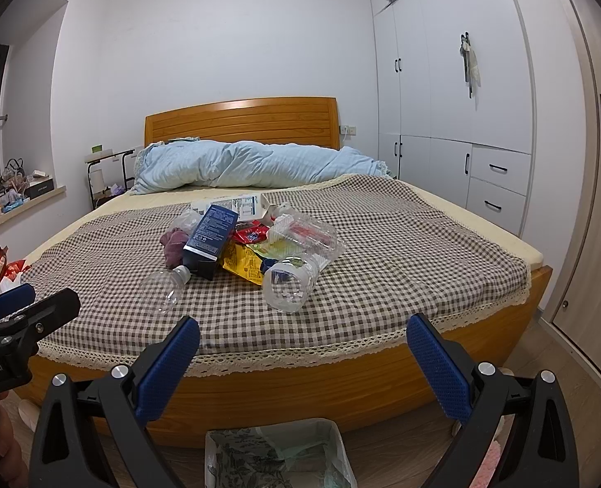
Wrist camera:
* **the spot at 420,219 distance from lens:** 66.1 cm
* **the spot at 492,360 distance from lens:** 52.8 cm
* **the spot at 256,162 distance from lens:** 112.7 cm
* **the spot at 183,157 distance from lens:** 127.1 cm
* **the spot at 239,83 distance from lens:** 190.3 cm
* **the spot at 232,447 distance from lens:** 41.1 cm
